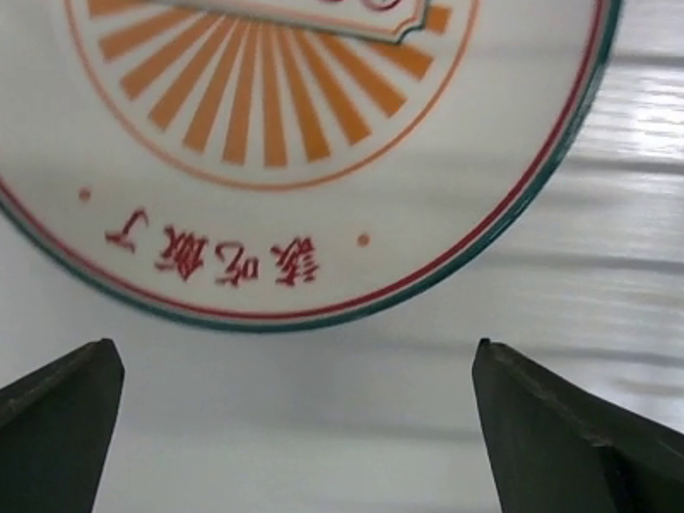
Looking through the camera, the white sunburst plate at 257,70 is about 19.7 cm away.
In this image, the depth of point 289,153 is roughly 20.2 cm.
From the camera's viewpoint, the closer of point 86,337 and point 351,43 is point 351,43.
